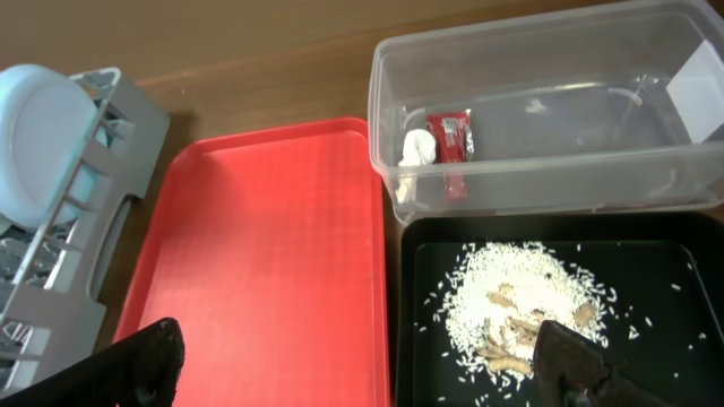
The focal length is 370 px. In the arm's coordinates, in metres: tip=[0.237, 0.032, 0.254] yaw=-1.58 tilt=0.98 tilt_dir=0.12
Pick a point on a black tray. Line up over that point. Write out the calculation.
Black tray: pixel (641, 248)
Spot straight below the gripper: (417, 396)
Gap right in the picture ≈ 0.217 m
Gap up in the picture ≈ 0.120 m
Picture right, in the arm's axes = (cos(yaw), sin(yaw)) = (cos(-1.58), sin(-1.58)) = (-0.009, -1.000)
Picture up, in the arm's axes = (-sin(yaw), cos(yaw)) = (1.000, -0.009)
Move = gap right · picture right + gap up · picture up = 0.217 · (-0.009, -1.000) + 0.120 · (1.000, -0.009) = (0.118, -0.218) m
Goal = tip + move = (0.237, 0.032) + (0.118, -0.218) = (0.355, -0.186) m
Distance to move = √(0.118² + (-0.218)²) = 0.248 m
Lined up to begin with (within 0.02 m)? 0.248 ≥ 0.02, so no
